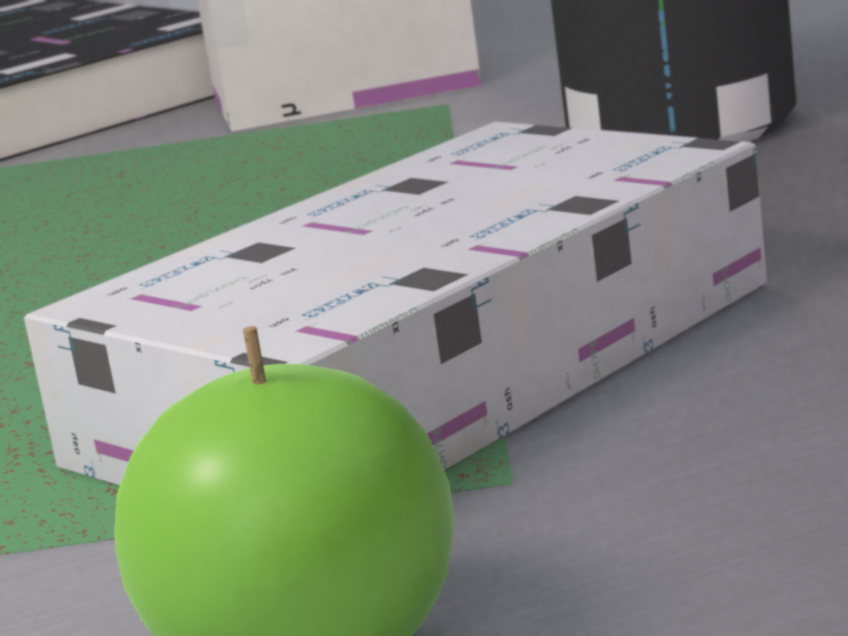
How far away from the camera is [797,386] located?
0.449 m

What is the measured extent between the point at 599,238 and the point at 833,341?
6.5 cm

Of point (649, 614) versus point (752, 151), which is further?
point (752, 151)

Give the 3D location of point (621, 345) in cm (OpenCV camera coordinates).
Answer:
(4.9, 0.7, 47.2)

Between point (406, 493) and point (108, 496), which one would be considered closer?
point (406, 493)

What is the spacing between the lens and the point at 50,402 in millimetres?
455

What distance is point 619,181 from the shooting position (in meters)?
0.486

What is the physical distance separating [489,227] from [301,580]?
16.4 centimetres

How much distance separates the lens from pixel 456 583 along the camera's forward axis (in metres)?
0.379

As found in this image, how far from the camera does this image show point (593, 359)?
0.464m

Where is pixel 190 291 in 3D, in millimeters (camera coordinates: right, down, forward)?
(-55, -6, 449)

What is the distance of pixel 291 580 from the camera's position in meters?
0.319

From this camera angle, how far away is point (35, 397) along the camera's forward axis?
1.686 ft

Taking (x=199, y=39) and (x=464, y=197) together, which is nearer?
(x=464, y=197)

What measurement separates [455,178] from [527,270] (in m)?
0.076

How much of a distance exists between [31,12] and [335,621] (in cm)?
68.7

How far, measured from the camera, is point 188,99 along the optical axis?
839mm
